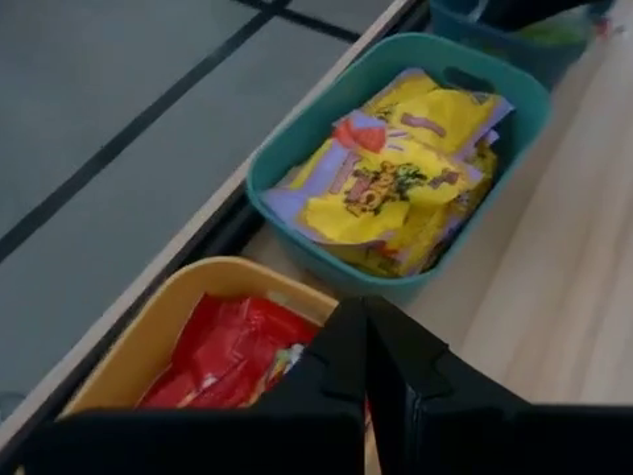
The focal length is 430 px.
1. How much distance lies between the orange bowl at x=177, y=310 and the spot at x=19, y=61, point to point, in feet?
6.6
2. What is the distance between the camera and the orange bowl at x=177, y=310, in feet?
0.6
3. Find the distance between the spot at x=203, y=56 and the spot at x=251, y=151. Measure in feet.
1.8
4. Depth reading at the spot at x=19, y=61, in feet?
5.6
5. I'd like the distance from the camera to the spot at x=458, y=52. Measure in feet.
0.8
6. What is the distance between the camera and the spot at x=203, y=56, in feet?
5.4
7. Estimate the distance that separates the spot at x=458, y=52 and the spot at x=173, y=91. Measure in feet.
4.9
